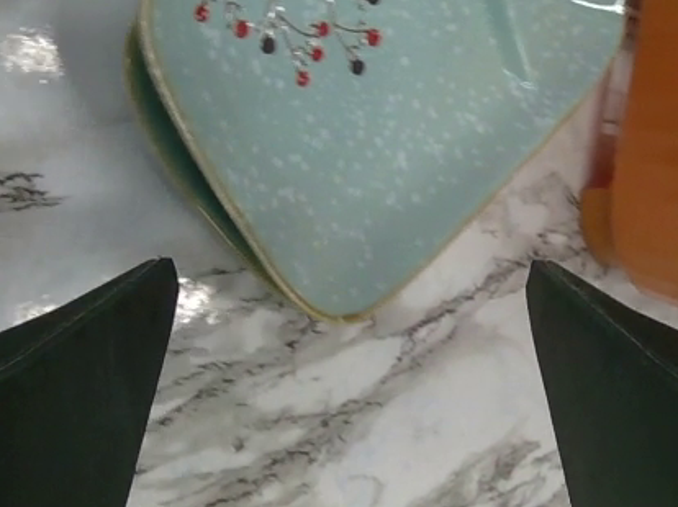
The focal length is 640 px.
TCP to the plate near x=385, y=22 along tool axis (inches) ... 4.4
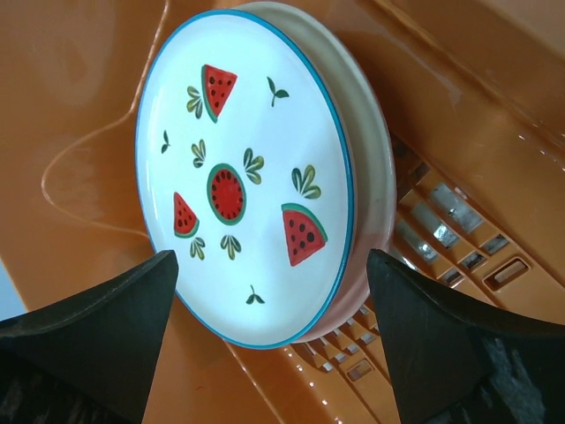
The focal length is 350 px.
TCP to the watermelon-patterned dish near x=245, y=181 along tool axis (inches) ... 2.9
